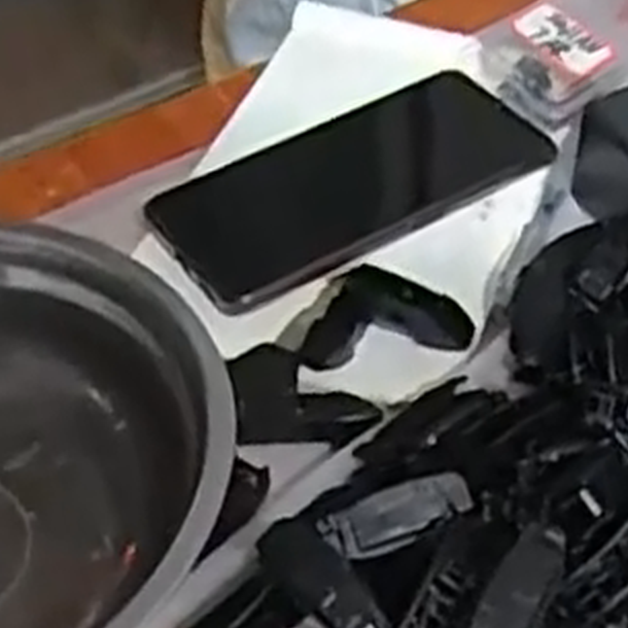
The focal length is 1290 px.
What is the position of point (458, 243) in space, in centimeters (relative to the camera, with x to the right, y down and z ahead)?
(5.9, -2.9, 52.5)

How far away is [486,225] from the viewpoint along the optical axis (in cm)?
53.5

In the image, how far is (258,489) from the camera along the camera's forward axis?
0.44m

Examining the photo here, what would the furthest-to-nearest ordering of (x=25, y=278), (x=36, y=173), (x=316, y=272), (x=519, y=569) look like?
(x=36, y=173) → (x=316, y=272) → (x=25, y=278) → (x=519, y=569)

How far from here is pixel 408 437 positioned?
437 mm

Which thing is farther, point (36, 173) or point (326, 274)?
point (36, 173)

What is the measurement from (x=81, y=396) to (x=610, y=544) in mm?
200

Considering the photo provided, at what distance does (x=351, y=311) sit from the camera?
483 millimetres

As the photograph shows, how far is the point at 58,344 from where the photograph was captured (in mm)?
475

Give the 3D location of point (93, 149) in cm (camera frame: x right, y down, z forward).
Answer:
(-9.9, -7.4, 57.9)

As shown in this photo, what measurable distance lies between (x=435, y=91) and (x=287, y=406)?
187 mm

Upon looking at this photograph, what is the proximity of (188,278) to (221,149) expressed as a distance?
73mm

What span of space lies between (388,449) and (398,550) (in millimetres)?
47

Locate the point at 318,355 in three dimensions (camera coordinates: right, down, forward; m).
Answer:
(0.002, 0.015, 0.477)

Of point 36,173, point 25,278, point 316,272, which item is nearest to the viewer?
point 25,278

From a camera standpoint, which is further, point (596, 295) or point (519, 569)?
point (596, 295)

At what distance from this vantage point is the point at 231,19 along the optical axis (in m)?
1.11

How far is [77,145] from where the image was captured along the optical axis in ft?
1.90

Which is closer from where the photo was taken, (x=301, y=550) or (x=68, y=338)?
(x=301, y=550)

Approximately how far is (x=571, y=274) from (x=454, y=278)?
4.6 centimetres

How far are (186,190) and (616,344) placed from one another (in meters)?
0.20

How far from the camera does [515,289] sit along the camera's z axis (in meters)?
0.49

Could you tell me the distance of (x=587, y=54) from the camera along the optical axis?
0.57 metres
